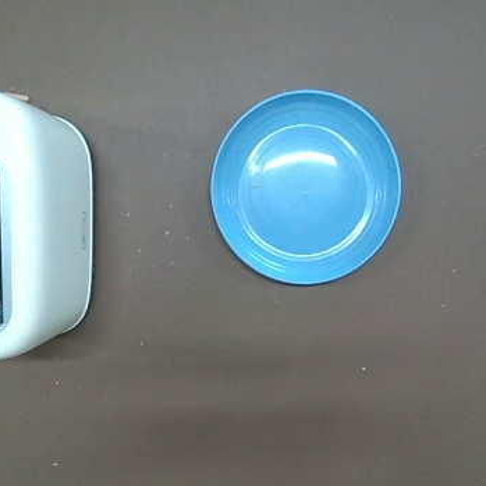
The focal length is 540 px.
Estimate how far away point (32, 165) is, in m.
0.428
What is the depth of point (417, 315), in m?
0.615
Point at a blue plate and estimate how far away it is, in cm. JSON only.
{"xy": [307, 178], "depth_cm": 57.9}
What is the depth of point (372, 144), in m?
0.563
